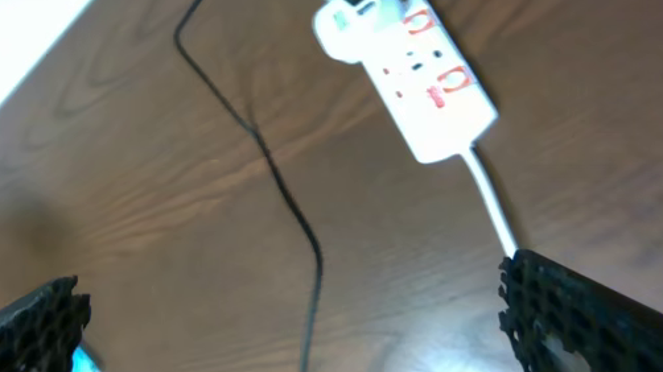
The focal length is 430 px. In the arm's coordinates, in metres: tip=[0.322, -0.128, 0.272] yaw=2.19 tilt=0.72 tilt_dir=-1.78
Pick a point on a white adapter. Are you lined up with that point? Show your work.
White adapter: at (386, 33)
Where the gripper would land if lowered vertically: (458, 212)
Offset right in the picture ≈ -0.045 m
Offset up in the picture ≈ 0.143 m
Picture right, in the arm's axes = (cos(yaw), sin(yaw)) = (cos(2.19), sin(2.19)) = (-0.580, 0.814)
Picture up, in the arm's axes = (-sin(yaw), cos(yaw)) = (-0.814, -0.580)
Move = offset right · picture right + offset up · picture up = -0.045 · (-0.580, 0.814) + 0.143 · (-0.814, -0.580) = (-0.090, -0.120) m
New position = tip + move = (0.322, -0.128) + (-0.090, -0.120) = (0.232, -0.248) m
Length of the move = √((-0.090)² + (-0.120)²) = 0.150 m
Lined up (within 0.02 m)? 0.150 ≥ 0.02, so no
